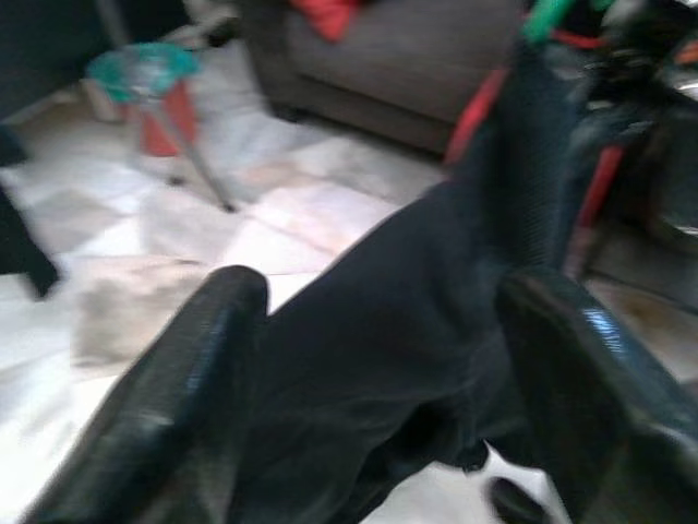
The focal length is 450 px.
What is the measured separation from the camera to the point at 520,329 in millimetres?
90

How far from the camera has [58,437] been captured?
2.800ft

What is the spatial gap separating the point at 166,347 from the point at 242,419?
0.057 feet

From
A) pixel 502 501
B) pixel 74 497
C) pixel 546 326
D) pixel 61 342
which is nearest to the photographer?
pixel 74 497

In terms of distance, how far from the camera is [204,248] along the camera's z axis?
1125 millimetres

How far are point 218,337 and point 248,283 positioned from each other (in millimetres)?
23

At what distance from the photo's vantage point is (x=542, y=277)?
0.088 metres

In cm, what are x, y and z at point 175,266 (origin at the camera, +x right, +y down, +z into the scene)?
(-44.2, 1.5, 108.5)

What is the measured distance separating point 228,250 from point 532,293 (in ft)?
3.606

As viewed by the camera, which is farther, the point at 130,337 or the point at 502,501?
the point at 130,337

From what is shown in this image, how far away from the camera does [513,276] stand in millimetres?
94

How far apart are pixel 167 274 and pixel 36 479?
472mm

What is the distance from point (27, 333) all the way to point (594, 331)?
1190mm

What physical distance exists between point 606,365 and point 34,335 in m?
1.180

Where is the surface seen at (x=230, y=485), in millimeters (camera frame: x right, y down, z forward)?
(-19, 35, 69)

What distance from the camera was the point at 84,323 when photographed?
98.7cm

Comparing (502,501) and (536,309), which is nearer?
(536,309)

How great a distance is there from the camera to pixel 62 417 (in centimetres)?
87.3

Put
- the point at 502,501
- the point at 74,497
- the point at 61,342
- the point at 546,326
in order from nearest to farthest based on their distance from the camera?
the point at 74,497 < the point at 546,326 < the point at 502,501 < the point at 61,342

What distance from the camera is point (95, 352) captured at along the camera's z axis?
0.948 m

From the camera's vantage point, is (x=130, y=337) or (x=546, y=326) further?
(x=130, y=337)

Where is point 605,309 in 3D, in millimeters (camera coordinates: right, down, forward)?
(43, 8, 76)

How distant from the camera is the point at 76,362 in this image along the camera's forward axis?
0.933m
